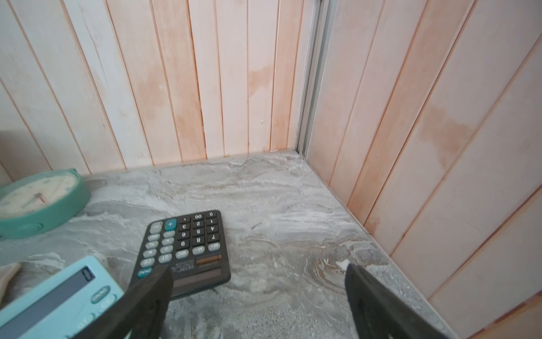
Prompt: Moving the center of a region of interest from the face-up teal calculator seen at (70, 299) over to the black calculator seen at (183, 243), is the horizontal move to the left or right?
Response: right

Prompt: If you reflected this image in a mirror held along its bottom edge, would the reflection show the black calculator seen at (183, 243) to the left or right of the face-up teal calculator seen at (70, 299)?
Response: right

